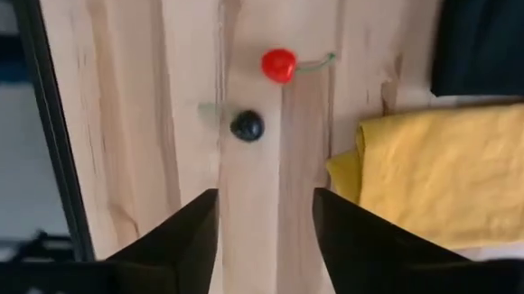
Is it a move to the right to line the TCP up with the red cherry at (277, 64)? yes
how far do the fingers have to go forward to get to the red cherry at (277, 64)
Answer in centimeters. 11.4 centimeters in the pointing direction.
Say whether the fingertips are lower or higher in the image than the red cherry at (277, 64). In the image, the fingertips appear lower than the red cherry at (277, 64).
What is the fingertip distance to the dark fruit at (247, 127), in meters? The gap is 0.116 meters.
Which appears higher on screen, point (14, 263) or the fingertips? In the picture, the fingertips appear higher than point (14, 263).
